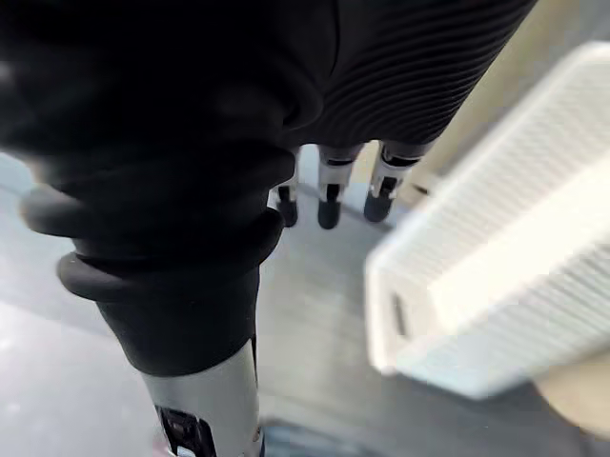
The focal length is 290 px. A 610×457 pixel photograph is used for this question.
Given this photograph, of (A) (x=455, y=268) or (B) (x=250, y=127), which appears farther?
(A) (x=455, y=268)

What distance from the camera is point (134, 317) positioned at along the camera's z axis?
7.1cm

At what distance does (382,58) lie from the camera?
2.62 inches

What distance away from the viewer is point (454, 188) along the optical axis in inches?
16.19

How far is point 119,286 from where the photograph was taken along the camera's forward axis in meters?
0.063

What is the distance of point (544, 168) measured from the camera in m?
0.366

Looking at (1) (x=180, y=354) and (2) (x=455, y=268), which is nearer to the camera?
(1) (x=180, y=354)

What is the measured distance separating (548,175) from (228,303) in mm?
457

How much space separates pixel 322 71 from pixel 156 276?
0.191ft

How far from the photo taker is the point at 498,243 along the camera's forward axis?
1.399 ft

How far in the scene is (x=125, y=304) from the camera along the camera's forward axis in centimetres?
6.7

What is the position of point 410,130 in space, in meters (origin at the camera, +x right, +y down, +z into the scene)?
(0.037, -0.036, 0.095)

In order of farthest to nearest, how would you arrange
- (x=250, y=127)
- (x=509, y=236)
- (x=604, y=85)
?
(x=509, y=236), (x=604, y=85), (x=250, y=127)

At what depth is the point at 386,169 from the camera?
0.431ft

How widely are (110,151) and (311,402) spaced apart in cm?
43.8

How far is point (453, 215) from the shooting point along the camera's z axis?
43.5 centimetres

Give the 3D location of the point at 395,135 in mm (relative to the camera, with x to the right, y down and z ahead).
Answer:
(33, -35, 98)

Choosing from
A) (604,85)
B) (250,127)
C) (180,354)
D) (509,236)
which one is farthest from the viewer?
(509,236)

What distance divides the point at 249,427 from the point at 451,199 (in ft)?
1.323

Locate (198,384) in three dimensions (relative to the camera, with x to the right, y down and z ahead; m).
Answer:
(-0.032, 0.047, 0.093)

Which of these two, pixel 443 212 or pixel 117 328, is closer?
pixel 117 328

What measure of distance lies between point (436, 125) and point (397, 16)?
4.5 cm
